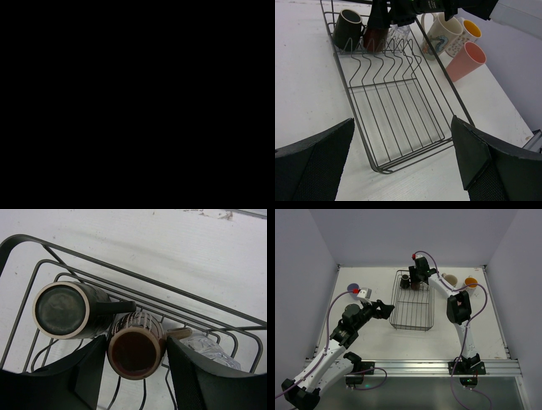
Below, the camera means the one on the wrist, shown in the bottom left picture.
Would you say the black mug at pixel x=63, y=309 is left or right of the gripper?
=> Left.
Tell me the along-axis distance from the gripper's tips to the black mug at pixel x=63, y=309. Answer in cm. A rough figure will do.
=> 1 cm.
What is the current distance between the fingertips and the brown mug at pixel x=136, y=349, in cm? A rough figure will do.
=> 2 cm.
